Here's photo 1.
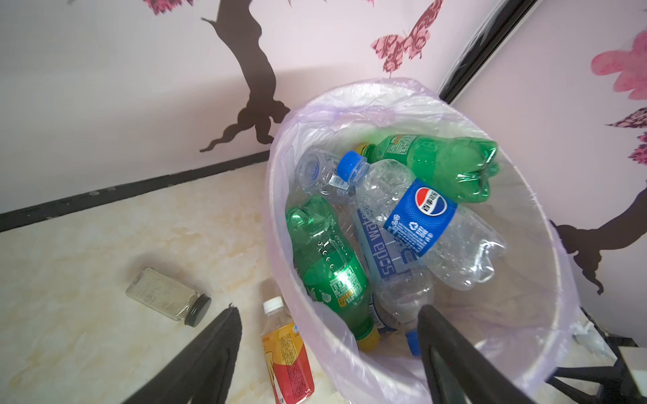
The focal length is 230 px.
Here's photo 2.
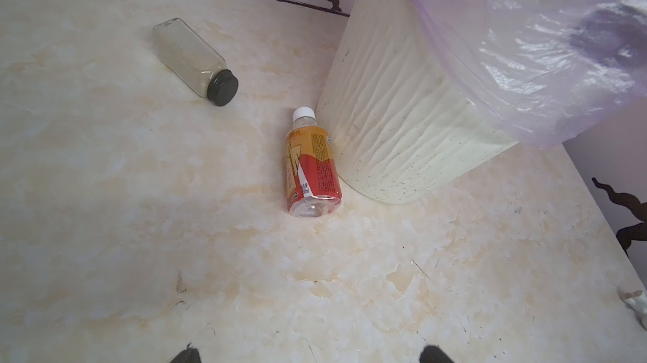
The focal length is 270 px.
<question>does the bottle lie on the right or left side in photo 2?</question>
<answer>Left</answer>
